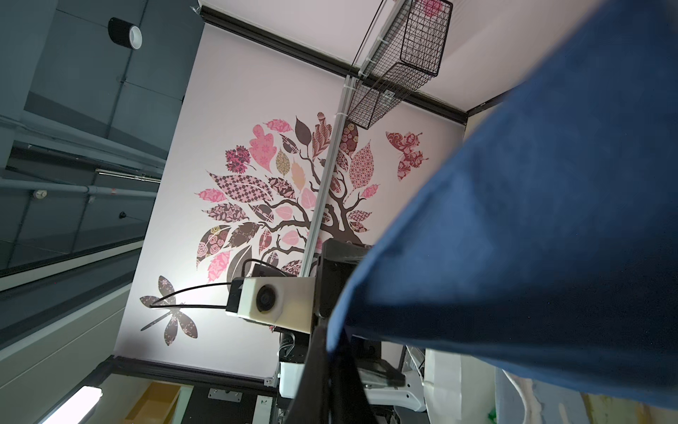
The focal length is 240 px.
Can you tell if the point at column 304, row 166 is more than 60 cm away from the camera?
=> Yes.
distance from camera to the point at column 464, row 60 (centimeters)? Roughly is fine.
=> 66
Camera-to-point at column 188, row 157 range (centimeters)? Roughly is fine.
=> 74
